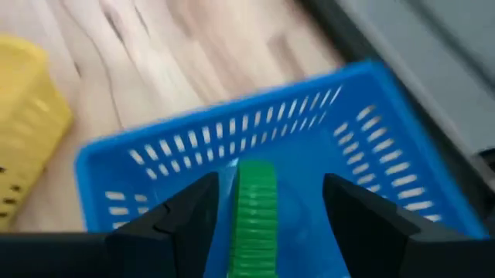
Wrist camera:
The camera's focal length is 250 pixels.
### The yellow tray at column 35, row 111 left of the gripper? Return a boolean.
true

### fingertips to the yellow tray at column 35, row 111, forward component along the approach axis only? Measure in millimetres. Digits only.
24

